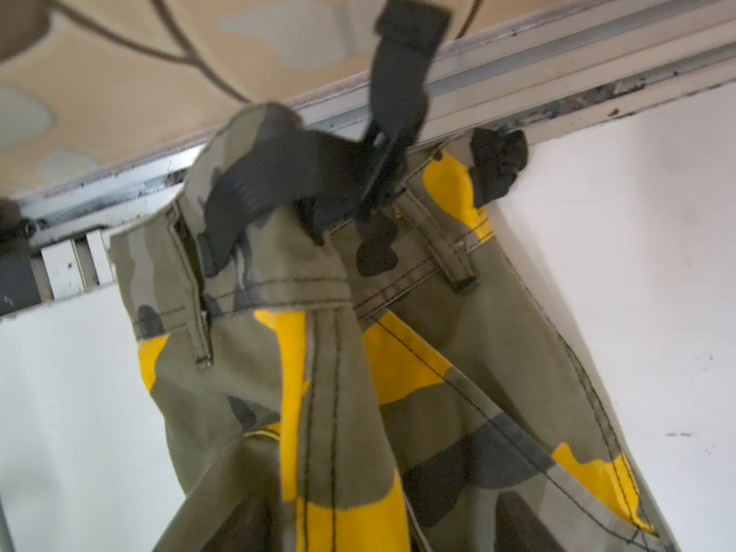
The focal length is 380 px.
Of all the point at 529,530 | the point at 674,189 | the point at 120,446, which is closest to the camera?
the point at 529,530

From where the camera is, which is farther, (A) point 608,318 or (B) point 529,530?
(A) point 608,318

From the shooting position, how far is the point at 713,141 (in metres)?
0.175

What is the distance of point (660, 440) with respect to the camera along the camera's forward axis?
0.177 m

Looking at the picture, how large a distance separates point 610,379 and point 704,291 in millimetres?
58

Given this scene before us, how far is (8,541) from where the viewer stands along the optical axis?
0.707 ft

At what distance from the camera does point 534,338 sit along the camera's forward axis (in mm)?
164

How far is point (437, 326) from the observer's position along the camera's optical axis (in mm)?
171

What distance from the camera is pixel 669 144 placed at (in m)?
0.177

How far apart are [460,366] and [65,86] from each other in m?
0.211

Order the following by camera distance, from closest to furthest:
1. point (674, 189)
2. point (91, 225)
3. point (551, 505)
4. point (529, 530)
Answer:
point (529, 530), point (551, 505), point (674, 189), point (91, 225)

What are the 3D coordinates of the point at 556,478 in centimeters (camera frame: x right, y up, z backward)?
(7.9, -7.9, -15.1)

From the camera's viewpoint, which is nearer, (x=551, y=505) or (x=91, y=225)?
(x=551, y=505)

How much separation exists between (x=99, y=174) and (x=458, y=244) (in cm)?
23.2

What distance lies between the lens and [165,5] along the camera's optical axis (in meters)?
0.153

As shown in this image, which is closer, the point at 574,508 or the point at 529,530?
the point at 529,530

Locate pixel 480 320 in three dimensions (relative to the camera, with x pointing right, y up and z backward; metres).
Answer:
(0.051, -0.019, -0.167)

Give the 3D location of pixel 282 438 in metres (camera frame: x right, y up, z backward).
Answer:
(-0.019, -0.035, -0.086)

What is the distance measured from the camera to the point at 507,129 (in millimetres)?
205

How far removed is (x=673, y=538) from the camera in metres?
0.176

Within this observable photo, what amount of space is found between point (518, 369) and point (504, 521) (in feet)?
0.289

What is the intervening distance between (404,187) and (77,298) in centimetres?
18.2

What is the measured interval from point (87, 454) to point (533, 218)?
0.263m
